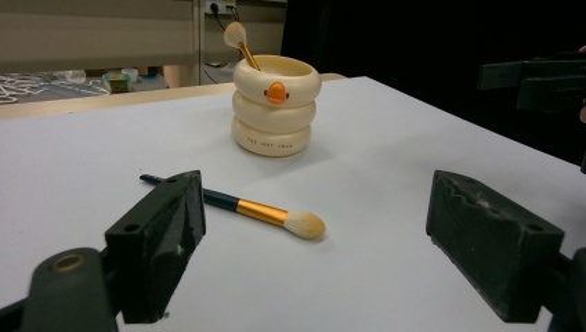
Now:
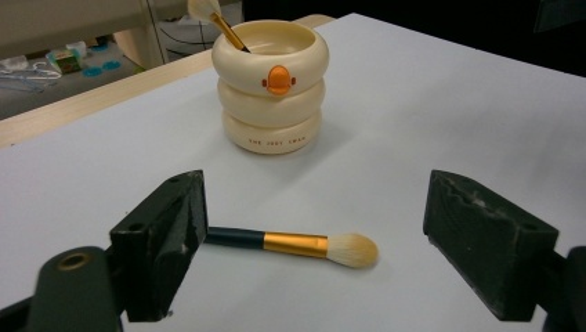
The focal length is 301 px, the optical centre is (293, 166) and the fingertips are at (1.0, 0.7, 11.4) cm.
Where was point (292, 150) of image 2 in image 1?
[281, 155]
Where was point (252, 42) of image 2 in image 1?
[266, 70]
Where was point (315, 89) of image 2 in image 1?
[307, 108]
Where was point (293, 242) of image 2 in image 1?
[260, 210]
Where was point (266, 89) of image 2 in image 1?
[266, 97]
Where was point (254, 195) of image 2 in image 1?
[241, 179]
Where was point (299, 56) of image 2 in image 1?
[296, 79]
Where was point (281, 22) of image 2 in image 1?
[289, 59]
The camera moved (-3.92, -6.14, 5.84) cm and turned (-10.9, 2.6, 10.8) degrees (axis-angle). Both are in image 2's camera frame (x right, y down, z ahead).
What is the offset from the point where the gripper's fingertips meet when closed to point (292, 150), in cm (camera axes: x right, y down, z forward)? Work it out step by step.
Same point in image 1: (281, 155)
Lens distortion: small
With the camera's turn undone = (281, 155) rotated by (10.9, -2.6, -10.8) degrees = (259, 101)
Shift in y = 101 - 150 = -49 px
Pixels from centre = 101 - 166 = -65 px
Depth = (focal length * move down - pixels from centre * move ahead) / shift = (301 * (-6.14) - (-65) * 5.84) / (-49) = (-1848.14 - (-379.6)) / (-49) = -1468.54 / (-49) = 30.0 cm
Right of the camera = (x - centre x) * depth / focal length = (292 - 293) * 30.0 / 301 = -0.1 cm
Down from the camera = (y - centre y) * depth / focal length = (150 - 166) * 30.0 / 301 = -1.6 cm
From the fingertips = (right, down, depth) - fingertips = (-0.1, -1.6, 30.0) - (1.0, 0.7, 11.4) = (-1.1, -2.3, 18.6) cm
Would the fingertips close on that exact spot? no
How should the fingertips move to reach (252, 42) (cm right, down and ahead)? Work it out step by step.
Same point in image 1: (266, 70)
Lens distortion: small
With the camera's turn undone = (266, 70) rotated by (10.9, -2.6, -10.8) degrees = (225, 10)
Shift in y = 10 - 42 = -32 px
Pixels from centre = 10 - 166 = -156 px
Depth = (focal length * move down - pixels from centre * move ahead) / shift = (301 * (-6.14) - (-156) * 5.84) / (-32) = (-1848.14 - (-911.04)) / (-32) = -937.1 / (-32) = 29.3 cm
Right of the camera = (x - centre x) * depth / focal length = (252 - 293) * 29.3 / 301 = -4.0 cm
Down from the camera = (y - centre y) * depth / focal length = (42 - 166) * 29.3 / 301 = -12.1 cm
From the fingertips = (right, down, depth) - fingertips = (-4.0, -12.1, 29.3) - (1.0, 0.7, 11.4) = (-5.0, -12.8, 17.9) cm
Would the fingertips close on that exact spot? no
